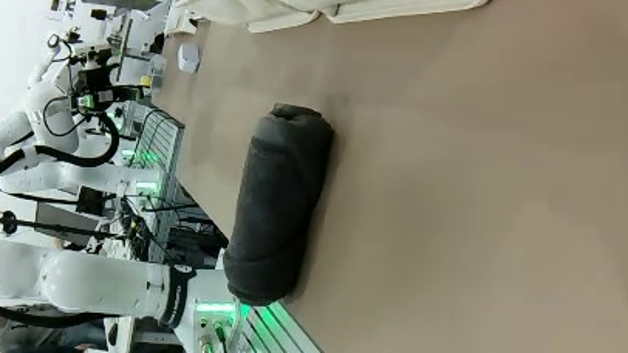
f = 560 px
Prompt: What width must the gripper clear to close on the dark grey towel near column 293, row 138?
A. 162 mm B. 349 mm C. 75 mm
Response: C

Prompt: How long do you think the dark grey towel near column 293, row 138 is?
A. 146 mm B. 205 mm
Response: B

